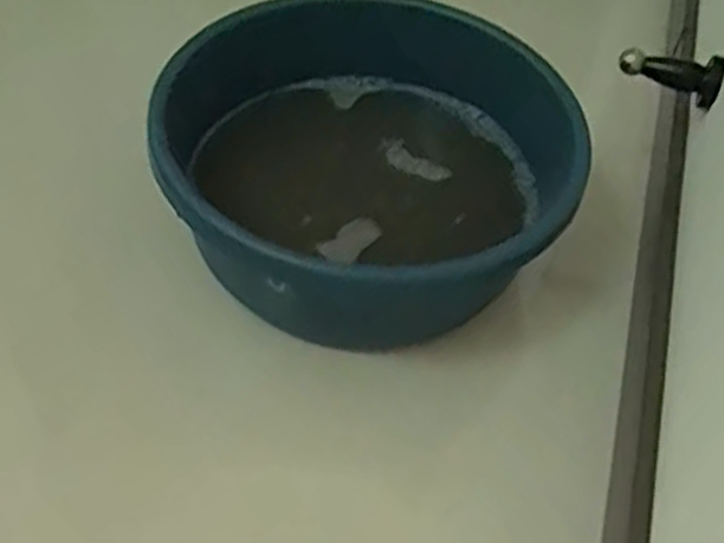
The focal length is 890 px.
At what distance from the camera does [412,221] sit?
69.5cm

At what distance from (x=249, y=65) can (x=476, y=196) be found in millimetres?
225

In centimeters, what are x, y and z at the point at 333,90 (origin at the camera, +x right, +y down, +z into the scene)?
(-2.6, -16.3, 79.6)

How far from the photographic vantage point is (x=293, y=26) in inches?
29.69

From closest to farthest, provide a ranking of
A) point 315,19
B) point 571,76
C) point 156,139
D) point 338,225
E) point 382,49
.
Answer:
point 156,139, point 338,225, point 315,19, point 382,49, point 571,76

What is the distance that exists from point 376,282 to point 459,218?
0.491 ft

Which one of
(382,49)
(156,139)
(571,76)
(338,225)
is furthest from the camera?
(571,76)

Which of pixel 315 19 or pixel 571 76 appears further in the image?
pixel 571 76

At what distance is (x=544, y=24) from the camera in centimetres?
149.0

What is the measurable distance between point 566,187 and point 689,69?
0.582ft

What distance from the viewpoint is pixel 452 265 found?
578 millimetres

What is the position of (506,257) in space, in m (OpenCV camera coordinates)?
(0.097, -0.010, 0.593)

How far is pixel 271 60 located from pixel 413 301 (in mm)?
285

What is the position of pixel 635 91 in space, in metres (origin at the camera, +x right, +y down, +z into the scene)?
(0.475, -0.312, 1.534)

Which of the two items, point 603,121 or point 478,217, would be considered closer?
point 478,217

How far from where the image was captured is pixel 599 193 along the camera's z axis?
160.9 centimetres

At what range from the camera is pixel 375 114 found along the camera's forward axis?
78.0 cm

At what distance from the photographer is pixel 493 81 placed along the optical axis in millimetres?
1121

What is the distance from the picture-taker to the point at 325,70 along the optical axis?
0.821 meters

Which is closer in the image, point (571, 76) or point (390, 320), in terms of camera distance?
point (390, 320)

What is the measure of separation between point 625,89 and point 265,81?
37.41 inches

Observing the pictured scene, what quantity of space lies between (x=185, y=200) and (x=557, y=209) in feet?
0.832

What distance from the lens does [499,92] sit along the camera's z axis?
1126mm
